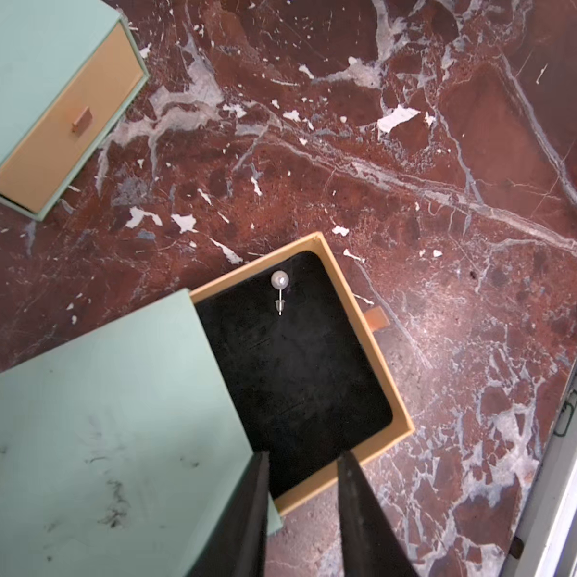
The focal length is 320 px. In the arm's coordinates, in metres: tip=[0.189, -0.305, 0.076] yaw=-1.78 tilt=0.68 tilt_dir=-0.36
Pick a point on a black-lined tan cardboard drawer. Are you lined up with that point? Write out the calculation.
Black-lined tan cardboard drawer: at (294, 373)
Spot straight below the gripper: (291, 436)
Error right in the image ≈ 0.001 m
Error up in the image ≈ 0.025 m
Image right, in the arm's axes = (cos(yaw), sin(yaw)) = (cos(-1.78), sin(-1.78)) = (-0.208, -0.978)
Image up, in the arm's axes = (-sin(yaw), cos(yaw)) = (0.978, -0.208)
Move = error right × image right + error up × image up = 0.001 × (-0.208, -0.978) + 0.025 × (0.978, -0.208) = (0.024, -0.006) m
Goal = tip + move = (0.189, -0.305) + (0.024, -0.006) = (0.213, -0.311) m
Distance to move = √(0.024² + (-0.006)²) = 0.025 m
Lined up (within 0.02 m)? 0.025 ≥ 0.02, so no
